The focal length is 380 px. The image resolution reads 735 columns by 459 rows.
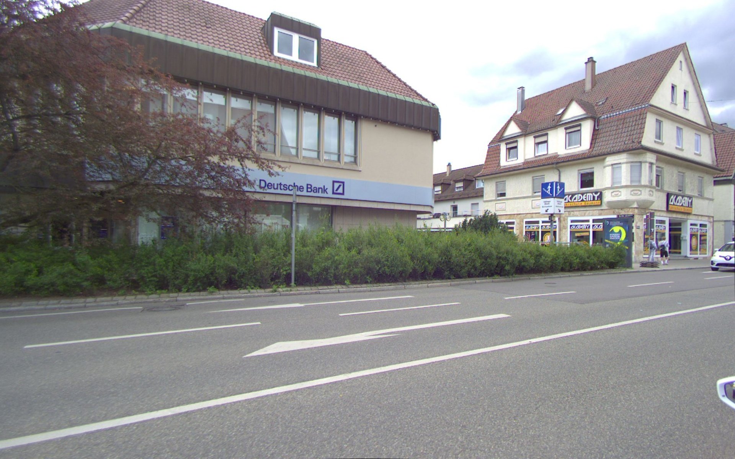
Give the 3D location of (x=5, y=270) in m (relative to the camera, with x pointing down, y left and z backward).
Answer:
(0.79, 7.93, -8.20)

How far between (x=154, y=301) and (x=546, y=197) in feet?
54.4

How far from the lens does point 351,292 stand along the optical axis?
9877 mm

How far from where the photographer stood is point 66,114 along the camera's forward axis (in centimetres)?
994

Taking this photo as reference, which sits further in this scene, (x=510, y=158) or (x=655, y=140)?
(x=510, y=158)

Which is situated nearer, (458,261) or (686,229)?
(458,261)

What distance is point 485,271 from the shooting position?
578 inches

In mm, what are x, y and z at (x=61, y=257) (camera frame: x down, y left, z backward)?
(599, 7472, -9129)

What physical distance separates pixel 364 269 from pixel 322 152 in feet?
24.6

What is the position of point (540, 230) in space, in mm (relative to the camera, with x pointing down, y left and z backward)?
(-138, -16260, -35928)

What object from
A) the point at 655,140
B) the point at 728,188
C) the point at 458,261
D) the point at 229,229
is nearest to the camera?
the point at 229,229

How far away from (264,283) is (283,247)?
4.84 ft

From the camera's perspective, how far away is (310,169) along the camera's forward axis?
54.9 feet

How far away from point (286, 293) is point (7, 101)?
8.13m

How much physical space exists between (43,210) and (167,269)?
3262 millimetres

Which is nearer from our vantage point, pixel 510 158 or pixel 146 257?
pixel 146 257

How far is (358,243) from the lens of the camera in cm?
1207

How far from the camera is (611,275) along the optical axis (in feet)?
47.4

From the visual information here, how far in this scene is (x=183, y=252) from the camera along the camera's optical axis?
31.7ft

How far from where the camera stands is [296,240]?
11.6 m

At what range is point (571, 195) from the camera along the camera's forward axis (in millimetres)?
28332

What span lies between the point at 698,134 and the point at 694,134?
0.59 metres

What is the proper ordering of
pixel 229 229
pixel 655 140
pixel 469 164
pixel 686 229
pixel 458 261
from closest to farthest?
pixel 229 229
pixel 458 261
pixel 655 140
pixel 686 229
pixel 469 164
